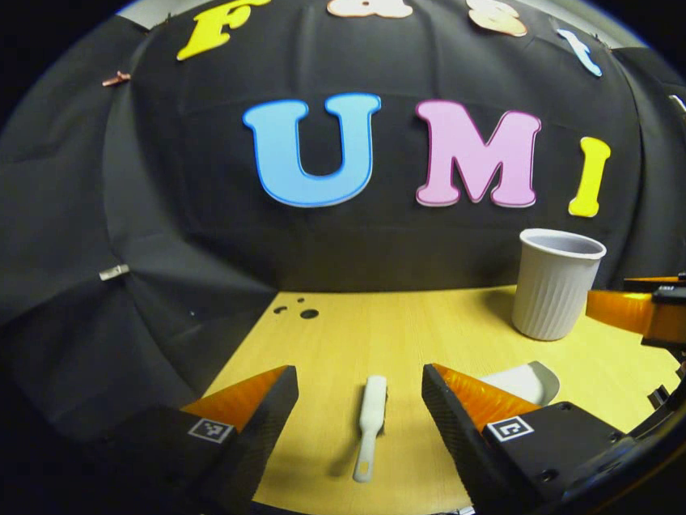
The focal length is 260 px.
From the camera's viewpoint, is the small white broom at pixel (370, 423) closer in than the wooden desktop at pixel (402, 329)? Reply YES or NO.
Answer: YES.
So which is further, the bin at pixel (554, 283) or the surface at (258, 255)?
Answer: The surface at (258, 255).
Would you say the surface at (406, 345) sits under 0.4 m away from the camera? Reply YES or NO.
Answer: NO.
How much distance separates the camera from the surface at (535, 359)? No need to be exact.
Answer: ~0.40 m.
